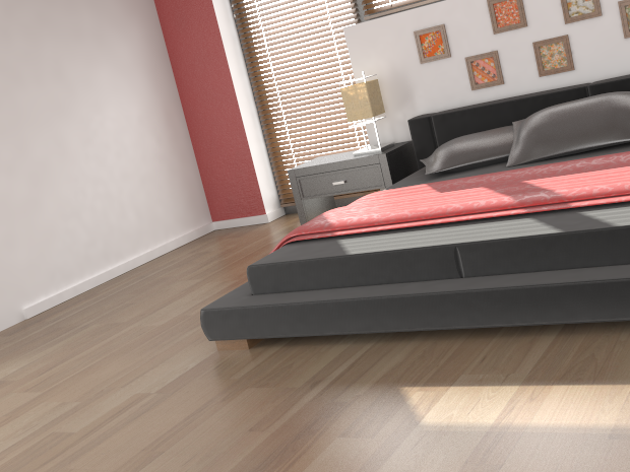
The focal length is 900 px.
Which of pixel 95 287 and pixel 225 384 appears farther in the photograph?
pixel 95 287

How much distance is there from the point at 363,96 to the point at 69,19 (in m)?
1.98

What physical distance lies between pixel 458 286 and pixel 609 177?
803mm

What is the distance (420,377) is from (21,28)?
3701 mm

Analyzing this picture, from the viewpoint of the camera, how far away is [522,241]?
3.05m

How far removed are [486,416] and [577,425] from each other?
265mm

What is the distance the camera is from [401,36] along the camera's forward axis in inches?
217

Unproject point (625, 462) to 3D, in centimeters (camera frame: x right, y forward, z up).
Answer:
(71, 208, -51)

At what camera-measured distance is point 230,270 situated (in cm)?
518

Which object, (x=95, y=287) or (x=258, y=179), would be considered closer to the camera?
(x=95, y=287)

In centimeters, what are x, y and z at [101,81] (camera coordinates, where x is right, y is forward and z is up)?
(-142, 592, 102)

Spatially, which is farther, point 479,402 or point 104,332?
point 104,332

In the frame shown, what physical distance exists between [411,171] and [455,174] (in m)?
0.90

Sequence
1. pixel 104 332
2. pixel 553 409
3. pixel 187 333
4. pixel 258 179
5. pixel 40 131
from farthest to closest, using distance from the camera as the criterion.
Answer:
pixel 258 179
pixel 40 131
pixel 104 332
pixel 187 333
pixel 553 409

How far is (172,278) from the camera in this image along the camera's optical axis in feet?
17.6

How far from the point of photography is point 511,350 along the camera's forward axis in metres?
2.92

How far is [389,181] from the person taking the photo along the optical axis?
532 centimetres

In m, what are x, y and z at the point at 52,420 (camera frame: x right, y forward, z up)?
(-0.97, 3.31, -0.68)

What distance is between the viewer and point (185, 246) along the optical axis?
20.9 ft

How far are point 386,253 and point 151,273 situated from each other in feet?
8.80

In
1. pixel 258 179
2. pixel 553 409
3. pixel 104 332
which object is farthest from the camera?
pixel 258 179

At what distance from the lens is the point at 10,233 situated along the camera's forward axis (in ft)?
17.0

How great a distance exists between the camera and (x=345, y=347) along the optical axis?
3.34m
